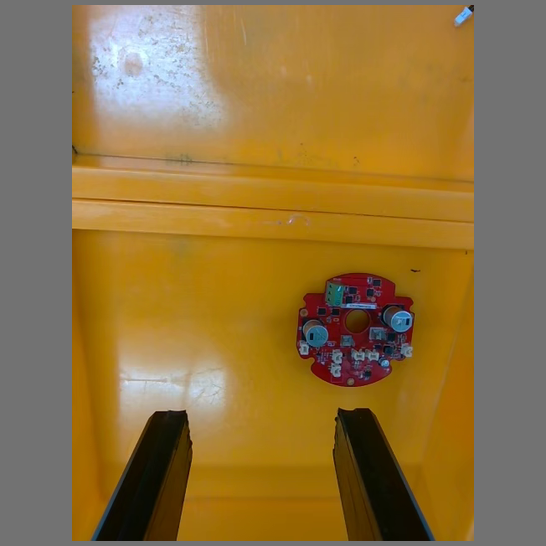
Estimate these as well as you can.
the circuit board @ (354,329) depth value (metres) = 0.258
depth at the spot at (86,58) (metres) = 0.197
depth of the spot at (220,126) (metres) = 0.213
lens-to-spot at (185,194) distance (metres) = 0.163
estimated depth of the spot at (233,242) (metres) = 0.236
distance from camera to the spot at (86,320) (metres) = 0.249
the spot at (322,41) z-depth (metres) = 0.201
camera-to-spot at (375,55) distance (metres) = 0.205
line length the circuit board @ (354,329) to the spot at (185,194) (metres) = 0.168
